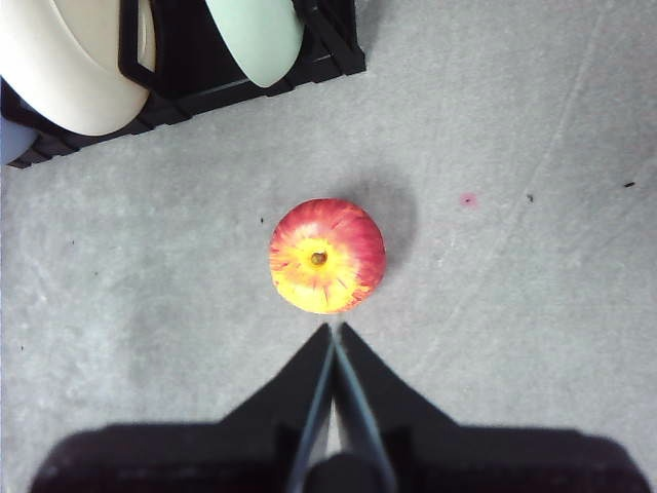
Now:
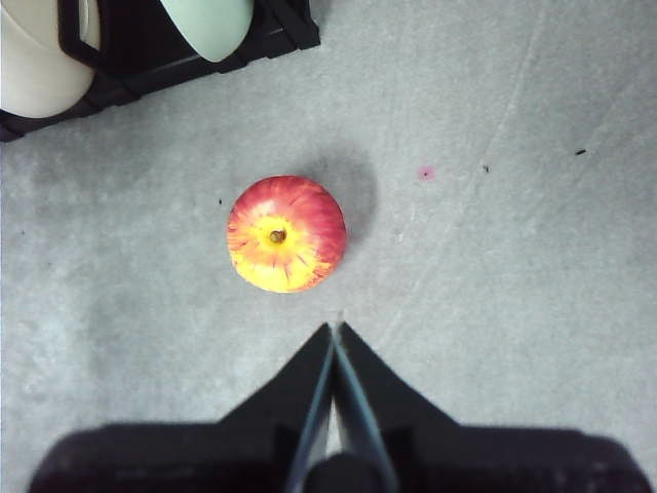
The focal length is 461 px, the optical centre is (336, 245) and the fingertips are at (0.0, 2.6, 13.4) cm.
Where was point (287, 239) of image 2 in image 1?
[328, 261]
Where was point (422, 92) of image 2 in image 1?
[466, 120]
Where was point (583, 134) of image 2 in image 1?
[632, 166]
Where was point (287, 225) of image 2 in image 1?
[329, 248]
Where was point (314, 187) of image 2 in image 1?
[356, 211]
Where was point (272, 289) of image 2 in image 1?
[311, 309]
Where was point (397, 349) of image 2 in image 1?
[433, 376]
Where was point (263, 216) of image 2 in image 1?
[305, 238]
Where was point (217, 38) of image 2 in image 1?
[266, 63]
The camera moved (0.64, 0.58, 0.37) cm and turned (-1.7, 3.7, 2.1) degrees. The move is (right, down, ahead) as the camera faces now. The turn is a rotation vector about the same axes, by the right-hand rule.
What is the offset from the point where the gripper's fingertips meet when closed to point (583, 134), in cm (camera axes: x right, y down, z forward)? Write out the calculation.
Match in image 1: (632, 166)
Lens distortion: small
Corrected for the turn = (632, 166) rotated by (1.7, -3.7, -2.1) degrees = (590, 145)
Disparity in y = 145 − 134 = 11 px
Pixels from centre = 145 − 245 = -100 px
Depth = (focal length × move down − pixels from centre × move ahead) / disparity = (461 × 0.58 − (-100) × 0.37) / 11 = (267.38 − (-37)) / 11 = 304.38 / 11 = 27.7 cm
Right of the camera ≈ 14.7 cm
Down from the camera ≈ -6.6 cm
Offset = (right, down, depth) − fingertips = (14.7, -6.6, 27.7) − (0.0, 2.6, 13.4) = (14.7, -9.2, 14.3) cm
Between the fingers? no
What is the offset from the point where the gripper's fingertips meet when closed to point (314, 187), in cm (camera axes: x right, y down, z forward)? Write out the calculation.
Match in image 1: (356, 211)
Lens distortion: small
Corrected for the turn = (356, 211) rotated by (1.7, -3.7, -2.1) degrees = (325, 197)
Disparity in x = 325 − 314 = 11 px
Pixels from centre = 325 − 336 = -11 px
Depth = (focal length × move right − pixels from centre × move ahead) / disparity = (461 × 0.64 − (-11) × 0.37) / 11 = (295.04 − (-4.07)) / 11 = 299.11 / 11 = 27.2 cm
Right of the camera = (x − centre x) × depth / focal length = (314 − 336) × 27.2 / 461 = -1.3 cm
Down from the camera = (y − centre y) × depth / focal length = (187 − 245) × 27.2 / 461 = -3.4 cm
Offset = (right, down, depth) − fingertips = (-1.3, -3.4, 27.2) − (0.0, 2.6, 13.4) = (-1.3, -6.0, 13.8) cm
Between the fingers? no
